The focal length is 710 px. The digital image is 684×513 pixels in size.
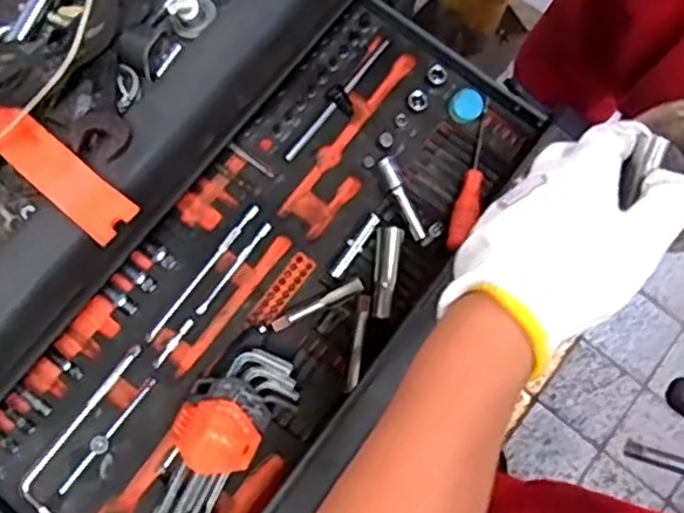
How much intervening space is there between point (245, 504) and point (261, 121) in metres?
0.331

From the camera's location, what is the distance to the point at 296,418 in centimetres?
58.5

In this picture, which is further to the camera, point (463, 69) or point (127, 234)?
point (463, 69)

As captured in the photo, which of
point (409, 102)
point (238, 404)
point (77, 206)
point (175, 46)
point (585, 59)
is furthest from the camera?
point (585, 59)

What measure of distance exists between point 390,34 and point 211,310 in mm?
304

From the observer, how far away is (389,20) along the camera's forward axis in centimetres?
65.7

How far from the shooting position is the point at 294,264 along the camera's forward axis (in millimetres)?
613

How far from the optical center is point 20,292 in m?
0.439

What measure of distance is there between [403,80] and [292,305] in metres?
0.232

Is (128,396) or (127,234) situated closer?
(127,234)

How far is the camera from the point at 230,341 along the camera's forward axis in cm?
60.7

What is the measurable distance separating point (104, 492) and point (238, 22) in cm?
37.8

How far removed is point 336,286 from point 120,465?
0.750ft

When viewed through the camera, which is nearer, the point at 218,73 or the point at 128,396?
the point at 218,73

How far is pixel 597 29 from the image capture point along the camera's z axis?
0.918 m

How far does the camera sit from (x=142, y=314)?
1.978 feet

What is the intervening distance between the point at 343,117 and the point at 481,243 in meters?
0.314

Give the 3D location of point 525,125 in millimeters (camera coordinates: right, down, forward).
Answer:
(167, -119, 648)

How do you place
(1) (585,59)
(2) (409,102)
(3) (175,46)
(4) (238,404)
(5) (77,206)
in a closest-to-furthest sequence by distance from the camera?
(5) (77,206) → (3) (175,46) → (4) (238,404) → (2) (409,102) → (1) (585,59)

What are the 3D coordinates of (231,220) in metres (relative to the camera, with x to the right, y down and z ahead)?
(-0.097, -0.031, 0.627)

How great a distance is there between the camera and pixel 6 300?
43.7cm

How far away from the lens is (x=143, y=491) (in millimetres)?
582

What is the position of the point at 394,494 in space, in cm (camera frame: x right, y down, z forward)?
(2.1, 9.8, 29.2)
